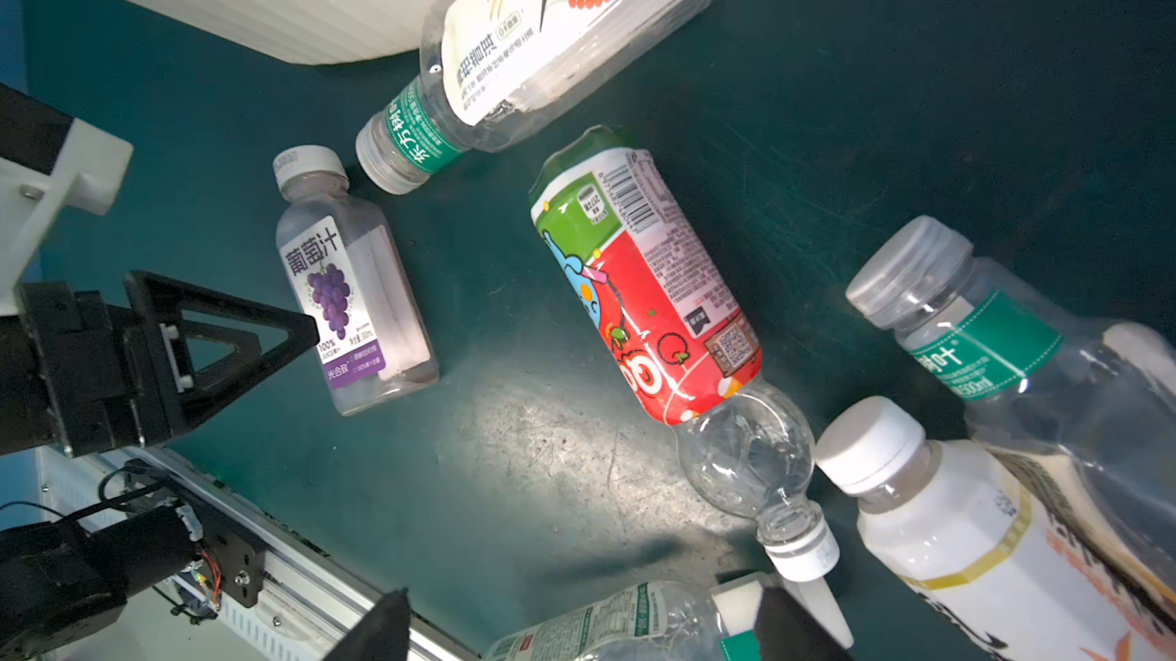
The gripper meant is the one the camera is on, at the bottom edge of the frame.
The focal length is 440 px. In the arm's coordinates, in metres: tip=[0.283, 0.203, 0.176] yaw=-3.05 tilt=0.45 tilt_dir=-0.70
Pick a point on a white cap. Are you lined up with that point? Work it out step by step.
White cap: at (868, 443)
Going straight down, the gripper lands at: (670, 428)
Offset right in the image ≈ 0.086 m
Offset up in the image ≈ 0.013 m (as if seen from straight overhead; perspective puts the point's pixel below the landing spot)
Image right, in the arm's axes = (cos(yaw), sin(yaw)) = (cos(-3.05), sin(-3.05)) = (-0.996, -0.091)
Image up, in the arm's axes = (-sin(yaw), cos(yaw)) = (0.091, -0.996)
Move = offset right * image right + offset up * image up = 0.086 * (-0.996, -0.091) + 0.013 * (0.091, -0.996) = (-0.084, -0.021) m
Goal = tip + move = (0.283, 0.203) + (-0.084, -0.021) = (0.199, 0.182) m
Length of the move = sqrt((-0.084)^2 + (-0.021)^2) = 0.087 m
Lined up (within 0.02 m)? 0.087 >= 0.02, so no
